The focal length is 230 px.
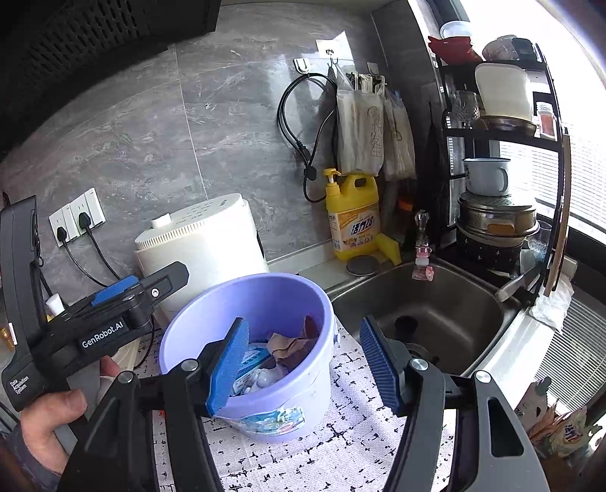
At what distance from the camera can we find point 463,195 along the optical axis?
0.470 m

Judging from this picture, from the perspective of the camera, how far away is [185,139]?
1.369 ft

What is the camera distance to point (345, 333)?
408 mm

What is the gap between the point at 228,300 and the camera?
312mm

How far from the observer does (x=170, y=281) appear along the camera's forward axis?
0.468 feet

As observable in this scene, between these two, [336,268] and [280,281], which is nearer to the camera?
[280,281]

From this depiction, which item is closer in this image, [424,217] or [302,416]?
[302,416]

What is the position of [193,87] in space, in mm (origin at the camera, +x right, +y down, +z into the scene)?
(-246, -387, 374)

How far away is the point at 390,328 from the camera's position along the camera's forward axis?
0.560 m

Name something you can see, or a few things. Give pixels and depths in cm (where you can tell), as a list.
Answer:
- steel sink (428, 303): 55.7 cm
- yellow detergent bottle (352, 216): 55.8 cm
- black dish rack (505, 138)

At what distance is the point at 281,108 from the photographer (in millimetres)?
466

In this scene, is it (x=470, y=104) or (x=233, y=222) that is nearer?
(x=233, y=222)

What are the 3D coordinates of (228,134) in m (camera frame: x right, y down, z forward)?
(-0.168, -0.282, 0.452)

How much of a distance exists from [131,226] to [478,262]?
0.814 metres

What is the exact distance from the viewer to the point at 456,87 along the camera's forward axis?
0.353 m

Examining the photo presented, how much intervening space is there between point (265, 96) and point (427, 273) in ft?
1.746

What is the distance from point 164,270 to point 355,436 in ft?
0.944

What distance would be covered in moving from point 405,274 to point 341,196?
257 mm
